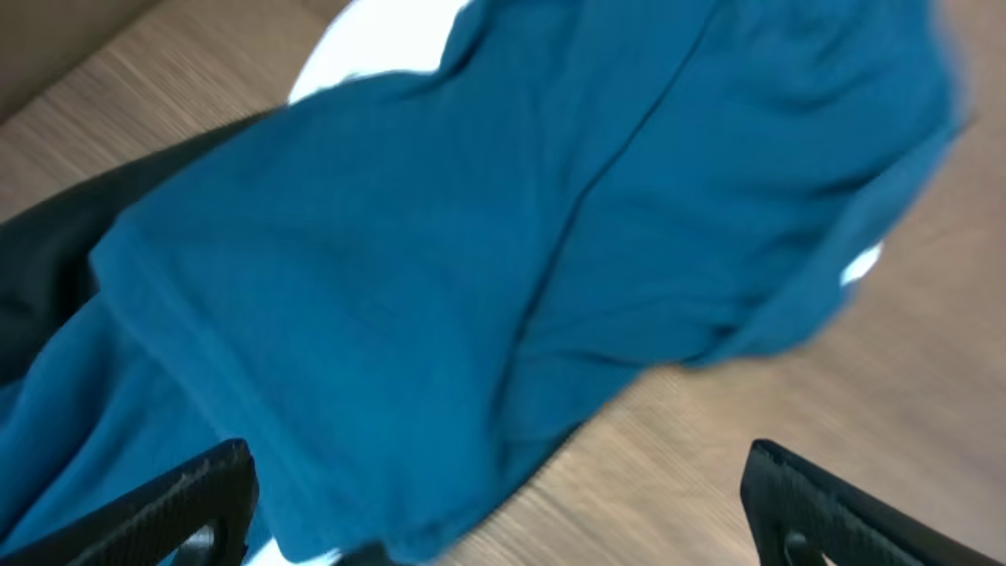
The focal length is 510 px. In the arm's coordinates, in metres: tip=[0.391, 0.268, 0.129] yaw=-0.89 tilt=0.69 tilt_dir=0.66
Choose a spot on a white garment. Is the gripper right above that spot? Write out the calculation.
White garment: at (370, 49)
Where the gripper would land: (494, 436)
Error right in the picture ≈ -0.060 m
Error up in the picture ≈ 0.171 m
Picture right, in the arm's axes = (cos(yaw), sin(yaw)) = (cos(-0.89), sin(-0.89)) = (0.629, -0.777)
Picture up, in the arm's axes = (-sin(yaw), cos(yaw)) = (0.777, 0.629)
Move = error right · picture right + error up · picture up = -0.060 · (0.629, -0.777) + 0.171 · (0.777, 0.629) = (0.095, 0.154) m
Target = tip + move = (0.391, 0.268) + (0.095, 0.154) = (0.486, 0.422) m
Length of the move = √(0.095² + 0.154²) = 0.181 m
Lined up (within 0.02 m)? 0.181 ≥ 0.02, so no
